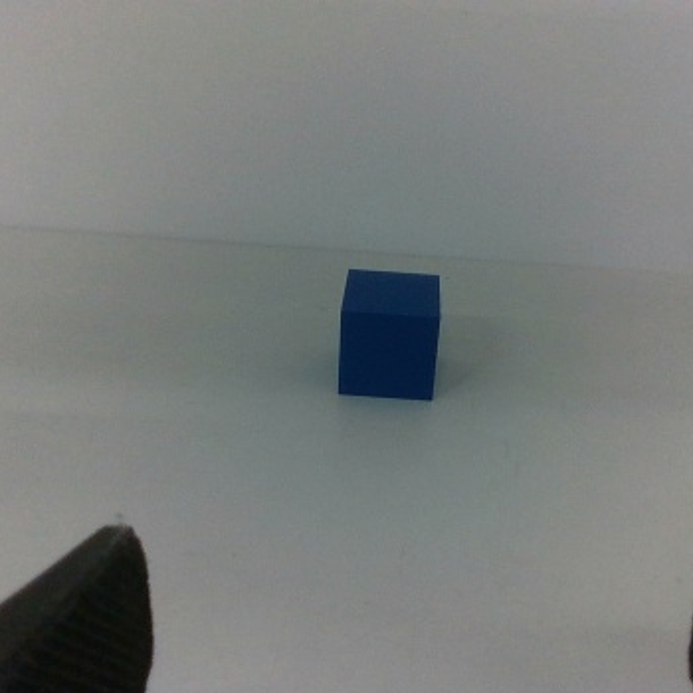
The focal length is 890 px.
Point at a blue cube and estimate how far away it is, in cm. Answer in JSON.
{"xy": [391, 305], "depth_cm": 45.7}
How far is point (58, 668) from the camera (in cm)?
8.9
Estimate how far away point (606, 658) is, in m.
0.329
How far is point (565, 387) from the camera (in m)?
0.498
